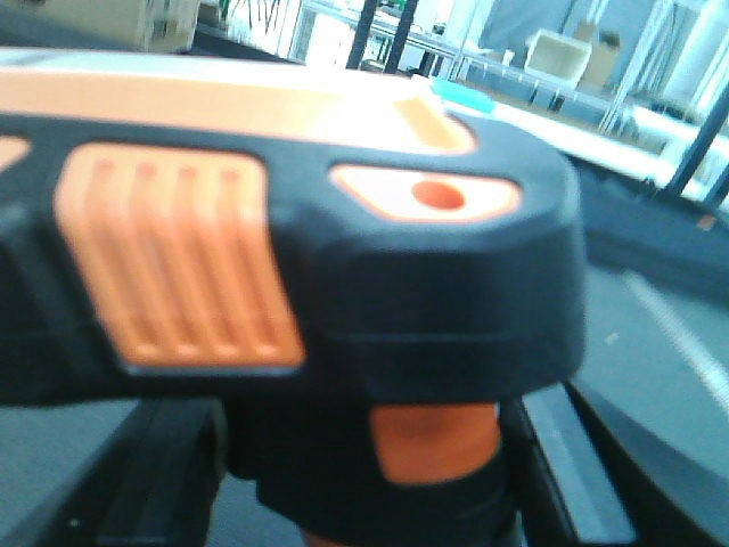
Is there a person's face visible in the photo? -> No, no face is visible.
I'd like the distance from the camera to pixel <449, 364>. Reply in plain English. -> Depth: 0.064 meters.
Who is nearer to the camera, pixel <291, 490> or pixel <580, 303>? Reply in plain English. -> Pixel <580, 303> is in front.
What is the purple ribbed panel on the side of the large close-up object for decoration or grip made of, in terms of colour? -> It isn't purple; the ribbed panel is orange.
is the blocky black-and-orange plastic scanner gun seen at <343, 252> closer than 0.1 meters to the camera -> yes
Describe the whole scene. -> A chunky black-and-orange plastic device fills much of the view, seen very close up above a dark grey surface. Behind it, the bright background shows metal racks or shelving with a white bin and other items, along with some dark poles. The image is somewhat blurry and washed out by light.
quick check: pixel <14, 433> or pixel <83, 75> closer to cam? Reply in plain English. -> Pixel <83, 75> is nearer the lens.
